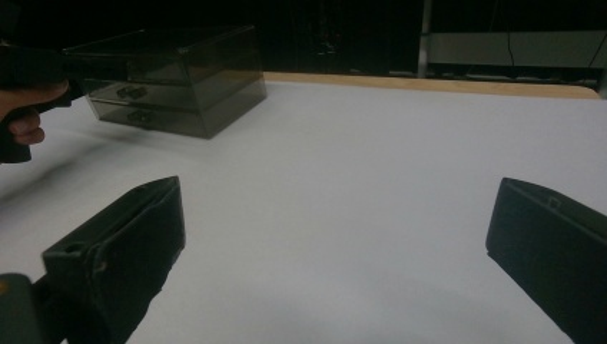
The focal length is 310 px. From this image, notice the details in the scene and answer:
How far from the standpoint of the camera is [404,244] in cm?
21.3

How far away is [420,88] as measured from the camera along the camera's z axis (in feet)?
1.421

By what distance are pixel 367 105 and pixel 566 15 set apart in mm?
1741

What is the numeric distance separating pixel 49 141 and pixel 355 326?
1.613ft

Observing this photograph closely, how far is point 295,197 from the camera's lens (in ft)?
0.883

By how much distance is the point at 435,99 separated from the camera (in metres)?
0.391

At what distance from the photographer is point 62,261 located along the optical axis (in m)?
0.055

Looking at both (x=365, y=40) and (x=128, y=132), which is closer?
(x=128, y=132)

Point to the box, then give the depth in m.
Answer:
(178, 79), 0.341 m

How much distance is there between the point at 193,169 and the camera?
0.327 meters

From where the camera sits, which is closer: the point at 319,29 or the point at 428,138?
the point at 428,138

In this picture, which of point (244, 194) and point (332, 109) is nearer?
point (244, 194)

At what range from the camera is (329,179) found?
283 mm

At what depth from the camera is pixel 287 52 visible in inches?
62.38

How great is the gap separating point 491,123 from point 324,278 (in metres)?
0.254

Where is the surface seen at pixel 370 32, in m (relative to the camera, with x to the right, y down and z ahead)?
(0.382, -0.794, 1.768)

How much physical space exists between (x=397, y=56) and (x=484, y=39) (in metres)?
0.416

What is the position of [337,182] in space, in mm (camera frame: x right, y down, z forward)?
(30, 10, 278)
